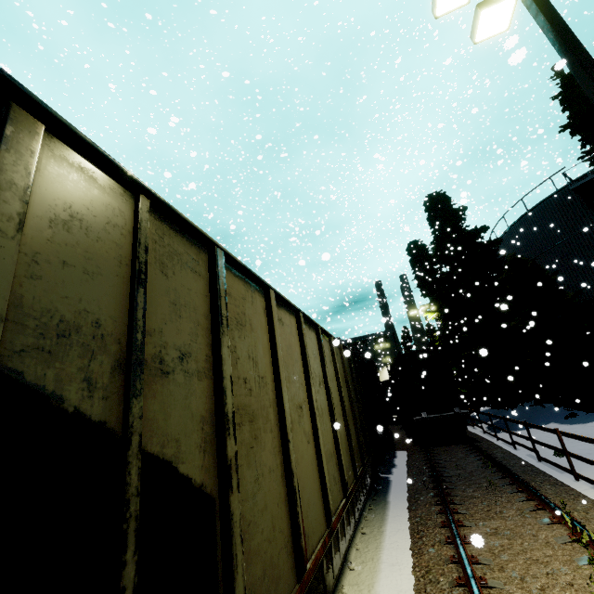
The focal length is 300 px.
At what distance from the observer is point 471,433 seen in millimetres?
18281

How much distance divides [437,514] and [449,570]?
8.18 feet

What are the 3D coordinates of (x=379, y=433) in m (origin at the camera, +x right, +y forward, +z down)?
(3.33, 12.05, 5.56)

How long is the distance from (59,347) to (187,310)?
90 cm

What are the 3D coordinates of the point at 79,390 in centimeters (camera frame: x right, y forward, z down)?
(-92, 126, 40)

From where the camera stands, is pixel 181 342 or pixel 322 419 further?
pixel 322 419

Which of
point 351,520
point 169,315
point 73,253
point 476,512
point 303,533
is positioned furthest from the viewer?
point 476,512

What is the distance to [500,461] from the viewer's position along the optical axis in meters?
10.9

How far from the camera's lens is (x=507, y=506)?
23.4 ft

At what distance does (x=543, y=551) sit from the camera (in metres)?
5.12

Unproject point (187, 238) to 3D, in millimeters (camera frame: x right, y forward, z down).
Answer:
(-854, 2307, -451)

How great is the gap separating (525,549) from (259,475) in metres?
5.98

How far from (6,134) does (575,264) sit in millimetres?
24667

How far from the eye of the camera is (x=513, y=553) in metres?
5.20

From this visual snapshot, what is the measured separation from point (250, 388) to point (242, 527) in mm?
993

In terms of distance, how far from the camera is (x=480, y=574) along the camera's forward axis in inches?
187

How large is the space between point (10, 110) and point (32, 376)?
1118 mm

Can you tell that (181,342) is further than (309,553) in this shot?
No

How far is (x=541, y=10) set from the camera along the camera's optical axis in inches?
185

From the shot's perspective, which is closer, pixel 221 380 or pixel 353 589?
pixel 221 380

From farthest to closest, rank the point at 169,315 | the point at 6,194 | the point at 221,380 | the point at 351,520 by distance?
the point at 351,520
the point at 221,380
the point at 169,315
the point at 6,194

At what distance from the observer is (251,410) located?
8.52 feet

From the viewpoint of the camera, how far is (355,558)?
5.78 m
